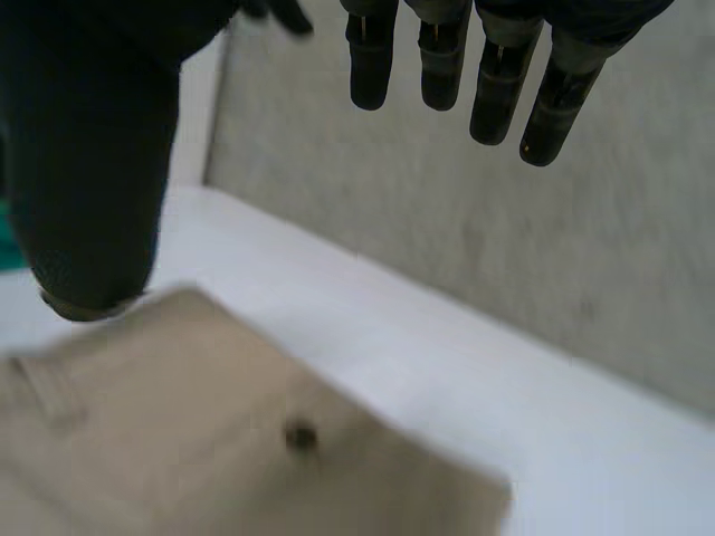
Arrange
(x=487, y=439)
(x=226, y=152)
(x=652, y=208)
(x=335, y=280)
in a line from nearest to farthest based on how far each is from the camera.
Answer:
(x=487, y=439)
(x=652, y=208)
(x=335, y=280)
(x=226, y=152)

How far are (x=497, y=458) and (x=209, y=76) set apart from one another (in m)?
0.82

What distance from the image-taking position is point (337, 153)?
2.570ft

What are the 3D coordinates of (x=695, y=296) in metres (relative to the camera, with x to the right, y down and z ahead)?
(0.402, 0.038, 0.513)

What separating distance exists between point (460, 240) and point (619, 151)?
235mm

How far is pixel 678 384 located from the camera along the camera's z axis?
52.9 cm

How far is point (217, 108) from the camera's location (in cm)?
89.6

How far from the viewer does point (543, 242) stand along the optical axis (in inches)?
23.76

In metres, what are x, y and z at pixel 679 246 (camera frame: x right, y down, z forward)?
(0.387, -0.021, 0.517)

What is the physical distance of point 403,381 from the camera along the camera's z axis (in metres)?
0.47

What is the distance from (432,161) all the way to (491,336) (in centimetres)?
27.9

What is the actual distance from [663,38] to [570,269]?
0.29m

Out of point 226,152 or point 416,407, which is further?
point 226,152

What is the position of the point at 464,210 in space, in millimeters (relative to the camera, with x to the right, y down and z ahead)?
(167, -81, 664)

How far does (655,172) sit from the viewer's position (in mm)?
525

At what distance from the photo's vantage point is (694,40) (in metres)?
0.49

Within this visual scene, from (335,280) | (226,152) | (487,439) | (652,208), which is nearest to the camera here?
(487,439)

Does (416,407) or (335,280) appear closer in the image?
(416,407)

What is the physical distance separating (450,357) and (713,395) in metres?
0.31

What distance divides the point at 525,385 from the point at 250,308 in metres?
0.34

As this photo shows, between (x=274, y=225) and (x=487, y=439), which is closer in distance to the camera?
(x=487, y=439)

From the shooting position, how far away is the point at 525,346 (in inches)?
23.98

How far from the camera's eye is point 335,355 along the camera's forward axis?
47.2cm
